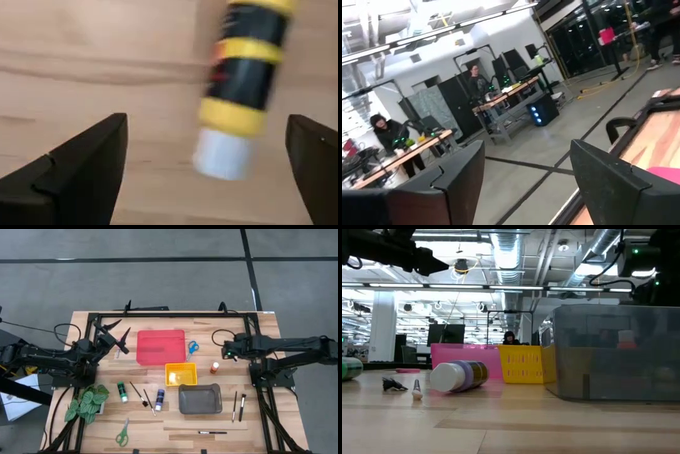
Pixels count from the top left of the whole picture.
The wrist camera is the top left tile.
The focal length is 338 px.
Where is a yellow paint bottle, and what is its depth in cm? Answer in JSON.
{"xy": [243, 73], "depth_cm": 16.2}
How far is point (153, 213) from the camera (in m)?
0.187
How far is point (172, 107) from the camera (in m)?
0.191
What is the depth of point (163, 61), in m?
0.193
